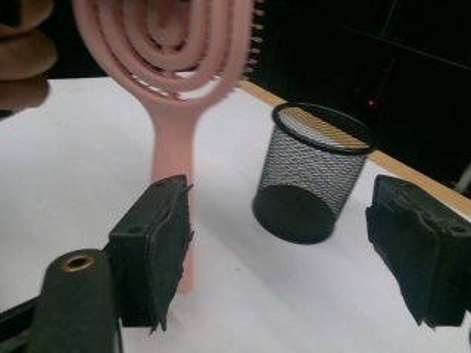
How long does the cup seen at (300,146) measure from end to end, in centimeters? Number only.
12.4
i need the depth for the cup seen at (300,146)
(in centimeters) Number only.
23.7
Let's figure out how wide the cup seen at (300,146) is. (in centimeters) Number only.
7.6
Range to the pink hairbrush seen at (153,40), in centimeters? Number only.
12.6
